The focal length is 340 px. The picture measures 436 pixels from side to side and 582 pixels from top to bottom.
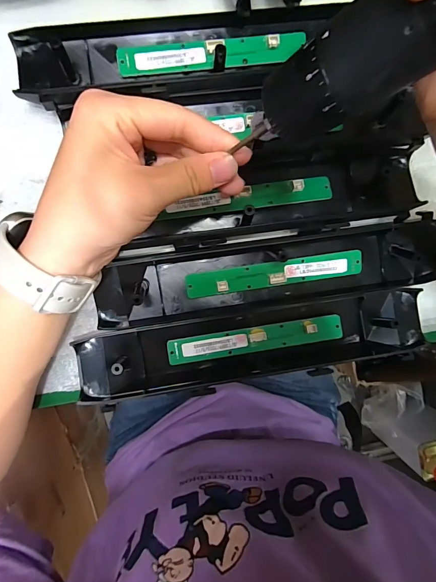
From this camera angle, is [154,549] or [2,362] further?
[154,549]

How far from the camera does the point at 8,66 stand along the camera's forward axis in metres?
0.24

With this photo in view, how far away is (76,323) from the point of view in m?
0.26

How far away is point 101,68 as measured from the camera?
24.6cm

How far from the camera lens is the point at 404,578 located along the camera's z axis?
6.99 inches

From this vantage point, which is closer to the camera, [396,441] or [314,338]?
[314,338]

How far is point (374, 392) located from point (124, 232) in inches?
43.05

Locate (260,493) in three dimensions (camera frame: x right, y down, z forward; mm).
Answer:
(32, 152, 256)

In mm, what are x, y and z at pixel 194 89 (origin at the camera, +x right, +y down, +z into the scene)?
(-17, -141, 238)

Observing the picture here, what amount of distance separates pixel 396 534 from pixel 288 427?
20.3 cm

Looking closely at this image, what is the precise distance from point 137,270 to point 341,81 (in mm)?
181

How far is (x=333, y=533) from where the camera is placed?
207 millimetres

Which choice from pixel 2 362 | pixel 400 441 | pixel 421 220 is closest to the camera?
pixel 2 362

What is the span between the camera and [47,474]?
64.1cm

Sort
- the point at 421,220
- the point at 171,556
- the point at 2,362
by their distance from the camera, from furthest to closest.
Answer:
the point at 421,220, the point at 171,556, the point at 2,362

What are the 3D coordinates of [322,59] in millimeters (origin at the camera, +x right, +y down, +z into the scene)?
(38, -84, 123)

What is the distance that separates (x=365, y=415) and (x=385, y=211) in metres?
0.94

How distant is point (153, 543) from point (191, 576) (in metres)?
0.04

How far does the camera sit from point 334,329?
0.27 metres

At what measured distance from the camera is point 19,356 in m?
0.20

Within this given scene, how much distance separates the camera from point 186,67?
0.25 m

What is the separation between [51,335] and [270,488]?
198 millimetres

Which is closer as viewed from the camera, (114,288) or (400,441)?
(114,288)
